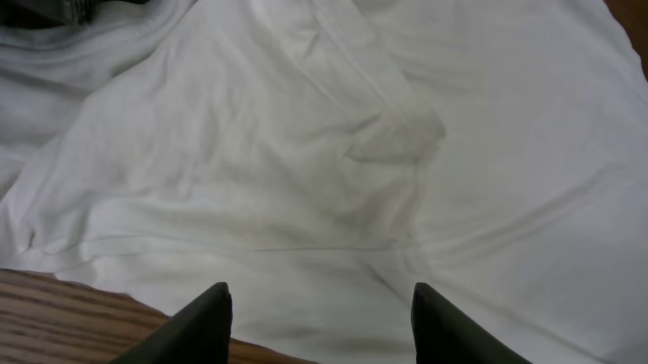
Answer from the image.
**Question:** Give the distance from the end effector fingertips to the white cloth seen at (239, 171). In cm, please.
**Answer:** 11.5cm away.

